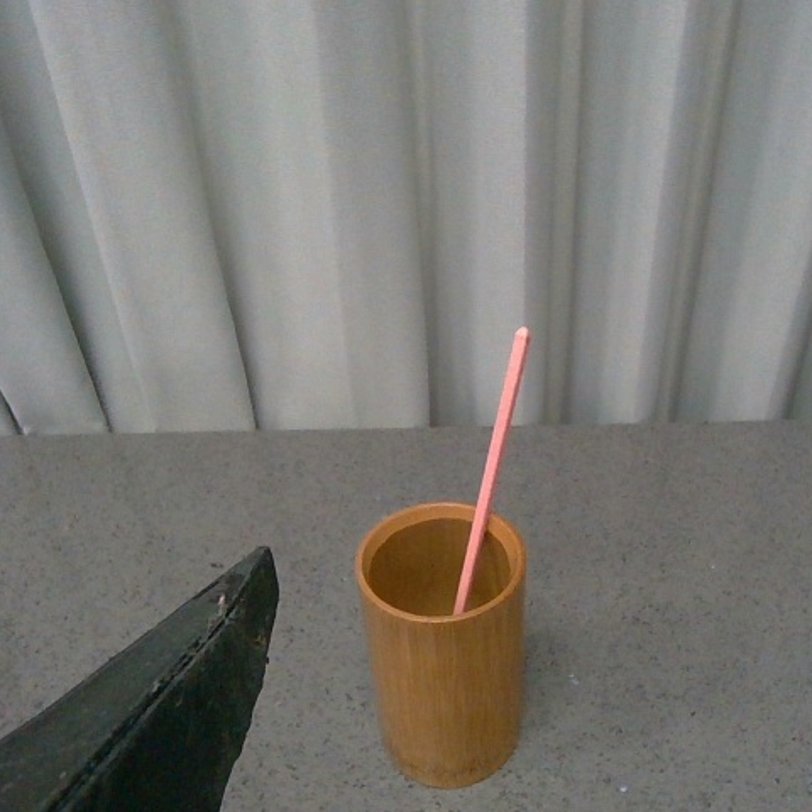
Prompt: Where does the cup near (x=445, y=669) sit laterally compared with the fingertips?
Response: 26 mm to the left

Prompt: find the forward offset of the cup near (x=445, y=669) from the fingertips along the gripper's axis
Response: 127 mm

